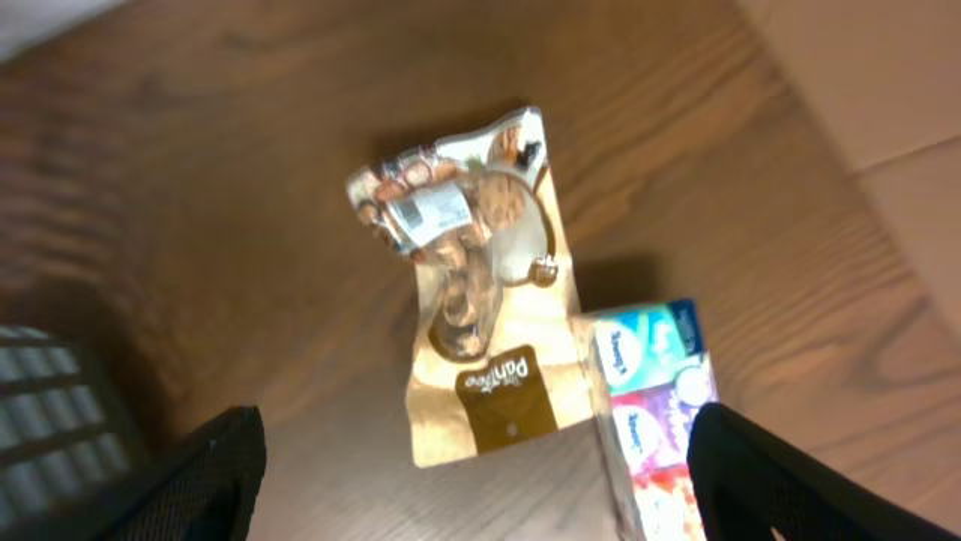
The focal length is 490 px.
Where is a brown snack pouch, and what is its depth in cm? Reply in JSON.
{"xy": [455, 202], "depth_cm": 33.9}
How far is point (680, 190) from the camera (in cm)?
39.2
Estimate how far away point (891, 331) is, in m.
0.389
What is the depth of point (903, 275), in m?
0.393
